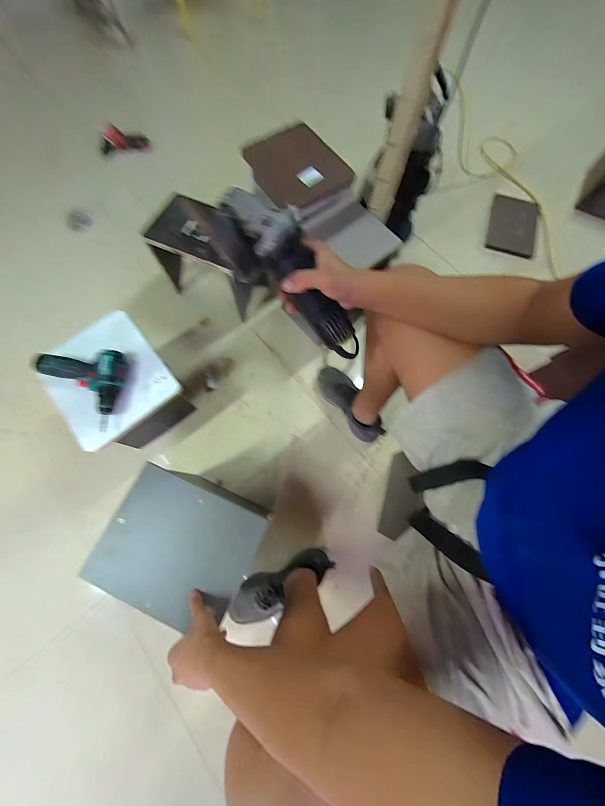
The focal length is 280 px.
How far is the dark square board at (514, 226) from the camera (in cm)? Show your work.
Opposite edges: (521, 199), (508, 255)
True span ~ 25.1 cm
Span in the image = sqrt((521 - 508)**2 + (255 - 199)**2) = 57 px
Distance from the camera = focal length * true span / span in the image = 280 * 25.1 / 57 = 123.3 cm
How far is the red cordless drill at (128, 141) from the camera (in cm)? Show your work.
Opposite edges: (99, 146), (150, 140)
True span ~ 23.0 cm
Span in the image = sqrt((150 - 99)**2 + (146 - 140)**2) = 51 px
Distance from the camera = focal length * true span / span in the image = 280 * 23.0 / 51 = 126.3 cm
